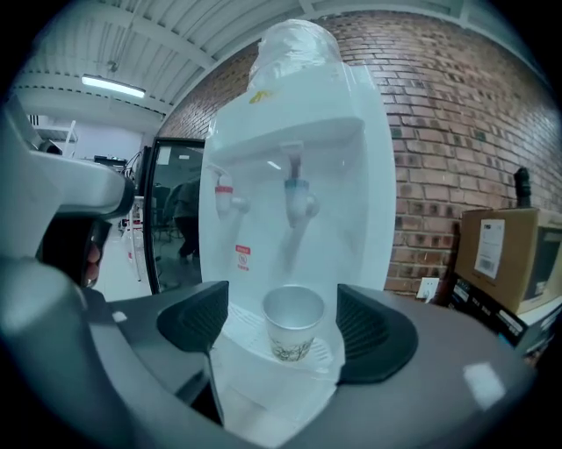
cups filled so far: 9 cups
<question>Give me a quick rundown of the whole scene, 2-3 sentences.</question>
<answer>A wide-angle view from a gripper shows a white water dispenser with a red-marked tap and a blue-marked tap. A small cup sits between the two black gripper fingers, in front of the dispenser. Boxes are stacked on the right, and a dark glass panel and a ceiling light are visible on the left.</answer>
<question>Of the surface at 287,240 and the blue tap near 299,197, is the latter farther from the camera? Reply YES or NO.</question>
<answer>NO.</answer>
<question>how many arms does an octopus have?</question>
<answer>Eight arms</answer>
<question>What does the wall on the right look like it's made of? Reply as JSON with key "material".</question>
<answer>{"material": "brick"}</answer>
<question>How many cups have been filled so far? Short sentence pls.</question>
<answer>9 cups have been filled so far.</answer>
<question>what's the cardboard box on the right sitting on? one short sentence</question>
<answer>The cardboard box is sitting on top of another, darker box.</answer>
